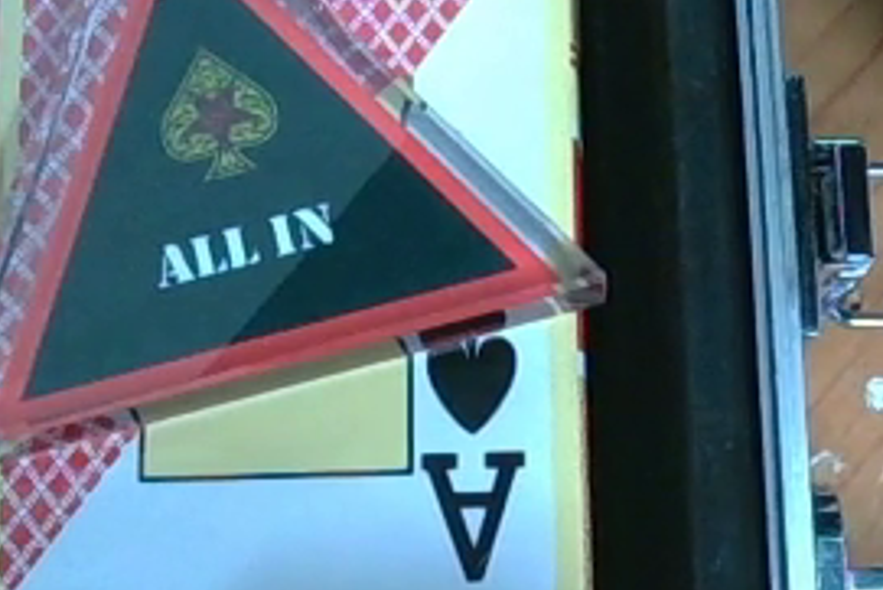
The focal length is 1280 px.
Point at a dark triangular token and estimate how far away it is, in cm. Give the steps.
Pixel: (255, 220)
Endpoints: (48, 425), (368, 91)
Size in pixels = sqrt((368 - 48)^2 + (425 - 91)^2) = 463 px
True size: about 4.8 cm
Depth = focal length * true size / size in pixels = 1280 * 4.8 / 463 = 13.3 cm
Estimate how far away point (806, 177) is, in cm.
13.5
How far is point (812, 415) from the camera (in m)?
0.164
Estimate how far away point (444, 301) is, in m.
0.132
